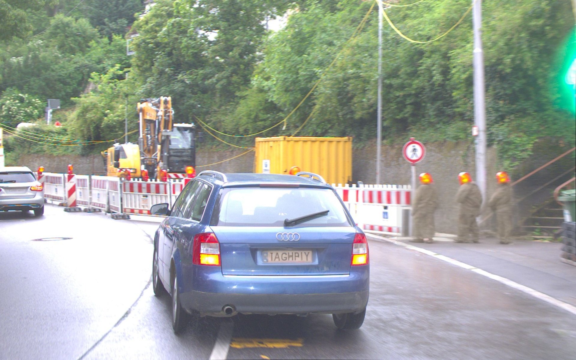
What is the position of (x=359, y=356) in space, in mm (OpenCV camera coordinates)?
(582, 1411, 8124)

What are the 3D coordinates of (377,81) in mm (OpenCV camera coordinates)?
(2644, -2726, 29808)

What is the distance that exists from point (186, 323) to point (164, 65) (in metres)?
38.0

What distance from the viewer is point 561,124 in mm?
21704

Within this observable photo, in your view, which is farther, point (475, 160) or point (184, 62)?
point (184, 62)

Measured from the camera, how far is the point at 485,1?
70.4ft

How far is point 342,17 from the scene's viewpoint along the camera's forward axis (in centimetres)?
3436

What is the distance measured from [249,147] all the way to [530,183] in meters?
22.0

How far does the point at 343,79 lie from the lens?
1222 inches

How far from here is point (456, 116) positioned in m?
26.0

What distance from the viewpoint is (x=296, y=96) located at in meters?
35.9

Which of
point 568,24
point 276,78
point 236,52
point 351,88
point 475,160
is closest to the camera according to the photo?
point 568,24

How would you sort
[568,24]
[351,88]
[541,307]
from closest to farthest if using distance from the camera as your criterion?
[541,307]
[568,24]
[351,88]

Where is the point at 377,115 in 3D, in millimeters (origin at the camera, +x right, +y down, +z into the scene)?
(2674, -1776, 30029)

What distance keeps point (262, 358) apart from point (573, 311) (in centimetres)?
423

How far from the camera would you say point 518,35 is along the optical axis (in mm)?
21675

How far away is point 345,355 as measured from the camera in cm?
823

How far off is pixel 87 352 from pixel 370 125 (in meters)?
24.2

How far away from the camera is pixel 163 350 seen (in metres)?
8.43

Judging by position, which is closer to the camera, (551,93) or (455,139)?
(551,93)

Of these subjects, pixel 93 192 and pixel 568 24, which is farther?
pixel 93 192

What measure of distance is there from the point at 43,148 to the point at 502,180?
4426 centimetres

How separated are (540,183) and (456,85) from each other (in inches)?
192
